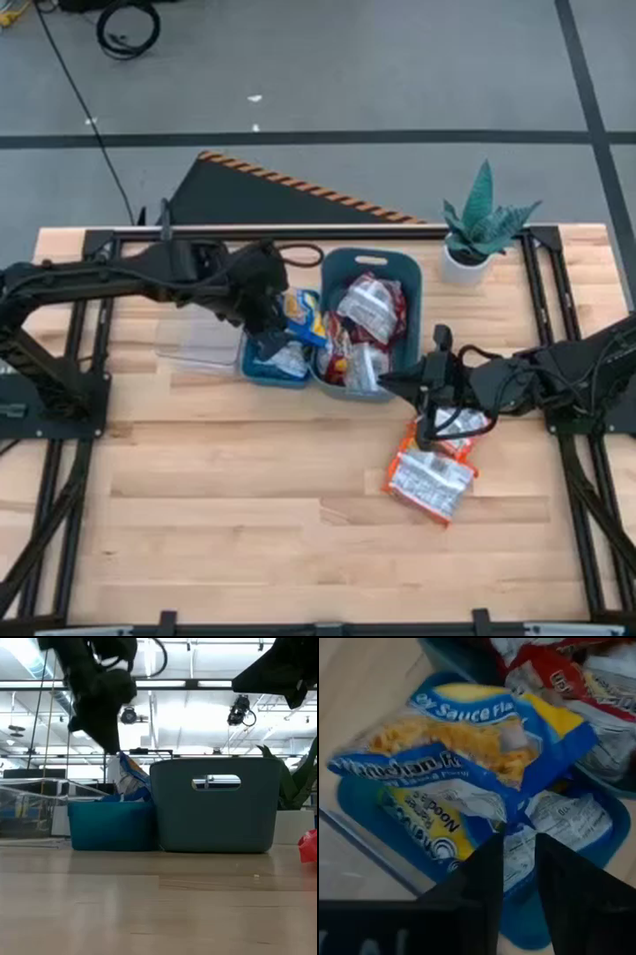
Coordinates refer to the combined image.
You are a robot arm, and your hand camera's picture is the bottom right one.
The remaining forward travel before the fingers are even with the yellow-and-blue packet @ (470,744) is 2 inches.
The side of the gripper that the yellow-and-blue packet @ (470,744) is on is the left.
